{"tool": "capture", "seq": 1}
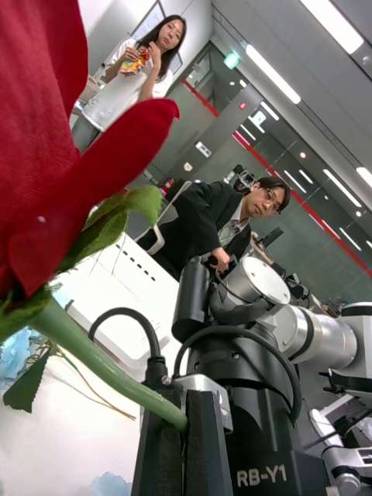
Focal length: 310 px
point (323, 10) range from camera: 2.66 m
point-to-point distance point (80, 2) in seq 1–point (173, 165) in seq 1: 3.12 m
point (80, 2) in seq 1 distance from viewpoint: 2.45 m
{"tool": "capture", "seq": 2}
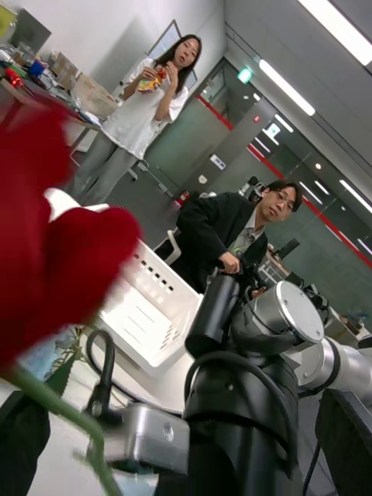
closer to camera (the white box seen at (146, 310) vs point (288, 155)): The white box seen at (146, 310)
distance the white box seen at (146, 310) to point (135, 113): 1.79 m
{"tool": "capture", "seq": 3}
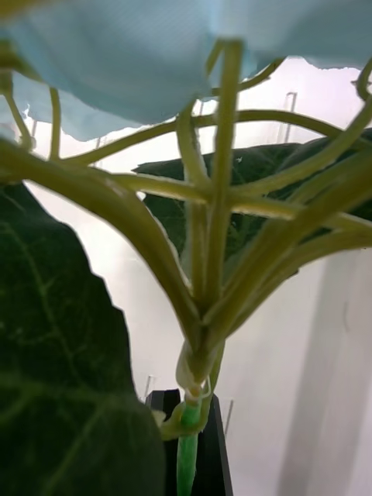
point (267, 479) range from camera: 0.18 m
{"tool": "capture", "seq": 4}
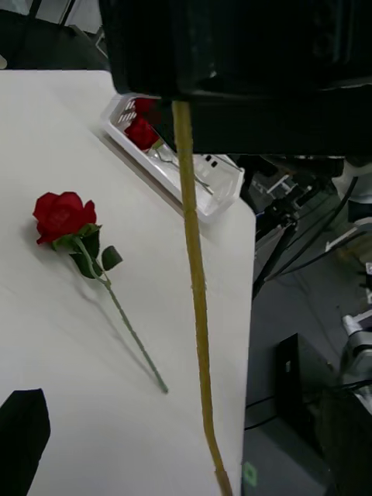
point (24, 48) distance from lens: 2.24 m
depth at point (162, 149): 0.88 m
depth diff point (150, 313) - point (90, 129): -0.21 m
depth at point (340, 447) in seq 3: 0.18 m
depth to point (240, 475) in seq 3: 0.18 m
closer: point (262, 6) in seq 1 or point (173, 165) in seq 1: Point (262, 6) in seq 1
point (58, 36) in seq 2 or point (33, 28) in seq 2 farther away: Point (58, 36) in seq 2
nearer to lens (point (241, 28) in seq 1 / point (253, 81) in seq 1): Point (241, 28) in seq 1
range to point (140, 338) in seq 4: 0.44 m
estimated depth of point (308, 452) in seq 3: 0.18 m
